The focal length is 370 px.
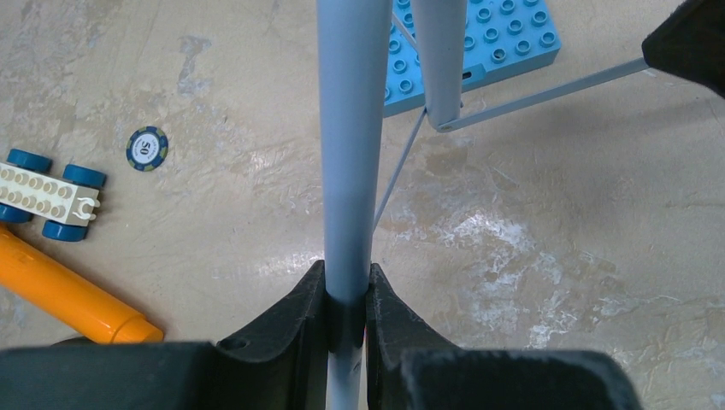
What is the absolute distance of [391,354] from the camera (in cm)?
6.4

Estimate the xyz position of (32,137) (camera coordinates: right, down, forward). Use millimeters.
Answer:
(-319, -67, 345)

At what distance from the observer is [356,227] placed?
8.8 centimetres

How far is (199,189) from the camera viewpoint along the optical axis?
0.978 ft

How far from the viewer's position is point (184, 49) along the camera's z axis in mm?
321

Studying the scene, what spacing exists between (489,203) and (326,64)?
0.205 meters

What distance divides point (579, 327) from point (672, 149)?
0.416ft

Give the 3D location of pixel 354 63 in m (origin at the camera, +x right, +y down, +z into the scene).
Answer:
(-0.002, -0.025, 0.063)

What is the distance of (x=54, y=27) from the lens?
359mm

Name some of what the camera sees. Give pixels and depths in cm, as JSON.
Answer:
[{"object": "poker chip", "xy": [146, 148], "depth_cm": 31.2}, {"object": "orange microphone", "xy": [68, 295], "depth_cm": 27.6}]

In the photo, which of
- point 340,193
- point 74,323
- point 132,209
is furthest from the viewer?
point 132,209

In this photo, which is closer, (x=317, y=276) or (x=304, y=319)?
(x=304, y=319)

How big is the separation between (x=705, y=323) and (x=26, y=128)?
56.1cm

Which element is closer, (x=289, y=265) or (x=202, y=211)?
(x=289, y=265)

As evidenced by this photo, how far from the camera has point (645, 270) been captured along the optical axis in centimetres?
22.3

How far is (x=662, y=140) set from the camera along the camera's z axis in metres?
0.231

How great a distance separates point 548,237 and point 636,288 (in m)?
0.058

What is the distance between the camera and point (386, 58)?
0.066 metres
